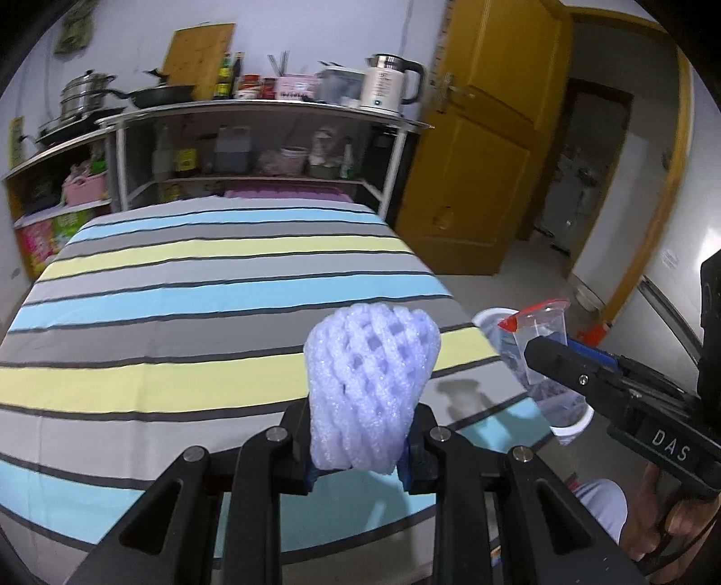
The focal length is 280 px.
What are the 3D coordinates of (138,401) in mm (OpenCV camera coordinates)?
(-158, 67, 147)

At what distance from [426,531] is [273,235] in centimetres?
37.2

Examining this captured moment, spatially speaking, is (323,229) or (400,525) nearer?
(400,525)

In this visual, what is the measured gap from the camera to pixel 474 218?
1.261 meters

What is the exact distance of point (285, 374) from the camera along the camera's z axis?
0.202 m

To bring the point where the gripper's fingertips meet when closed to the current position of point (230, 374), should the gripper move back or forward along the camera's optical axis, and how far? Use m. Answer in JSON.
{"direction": "forward", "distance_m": 0.060}

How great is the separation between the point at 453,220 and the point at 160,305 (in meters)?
1.279

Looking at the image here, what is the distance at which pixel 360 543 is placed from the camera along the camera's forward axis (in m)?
0.116

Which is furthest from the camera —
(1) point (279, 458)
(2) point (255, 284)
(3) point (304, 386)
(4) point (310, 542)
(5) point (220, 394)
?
(2) point (255, 284)

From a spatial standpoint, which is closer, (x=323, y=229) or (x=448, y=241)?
(x=323, y=229)

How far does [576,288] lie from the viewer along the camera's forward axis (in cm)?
191.3

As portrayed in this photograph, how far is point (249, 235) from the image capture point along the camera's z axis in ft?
1.159

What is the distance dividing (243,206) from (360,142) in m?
0.993

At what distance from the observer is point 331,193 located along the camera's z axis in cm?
115.7

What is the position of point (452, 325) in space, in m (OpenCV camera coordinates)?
(0.105, 0.018, 0.290)

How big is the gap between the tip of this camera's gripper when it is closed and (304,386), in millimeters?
80

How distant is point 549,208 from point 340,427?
3401 millimetres

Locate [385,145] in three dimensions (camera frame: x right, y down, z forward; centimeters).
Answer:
(14.4, -79.8, 117.5)

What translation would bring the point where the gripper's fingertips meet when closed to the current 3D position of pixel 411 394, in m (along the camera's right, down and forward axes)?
(0.016, -0.010, -0.055)

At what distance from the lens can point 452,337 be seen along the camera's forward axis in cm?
27.3

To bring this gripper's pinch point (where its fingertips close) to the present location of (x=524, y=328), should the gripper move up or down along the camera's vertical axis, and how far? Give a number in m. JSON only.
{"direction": "up", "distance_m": 0.024}

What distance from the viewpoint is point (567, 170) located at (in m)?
2.179

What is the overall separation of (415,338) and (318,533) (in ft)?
0.423

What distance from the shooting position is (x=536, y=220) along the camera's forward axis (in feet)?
8.044

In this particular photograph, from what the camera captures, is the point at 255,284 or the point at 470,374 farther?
the point at 255,284

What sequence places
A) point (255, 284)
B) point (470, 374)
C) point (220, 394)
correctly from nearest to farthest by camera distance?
1. point (220, 394)
2. point (470, 374)
3. point (255, 284)

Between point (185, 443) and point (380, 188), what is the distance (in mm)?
1169
